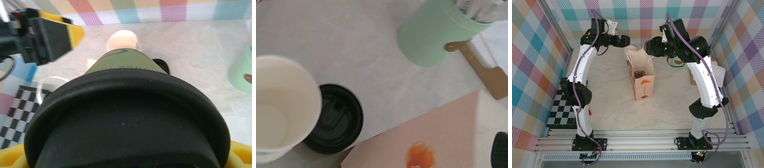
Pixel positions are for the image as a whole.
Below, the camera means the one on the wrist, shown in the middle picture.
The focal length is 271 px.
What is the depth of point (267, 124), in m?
0.33
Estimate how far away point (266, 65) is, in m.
0.26
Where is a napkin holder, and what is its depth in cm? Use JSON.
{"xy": [498, 82], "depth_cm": 54.4}
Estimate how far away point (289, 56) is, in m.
0.44
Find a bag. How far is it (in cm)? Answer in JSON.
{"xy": [411, 161], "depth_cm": 20.7}
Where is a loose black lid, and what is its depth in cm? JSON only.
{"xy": [336, 118], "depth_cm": 38.0}
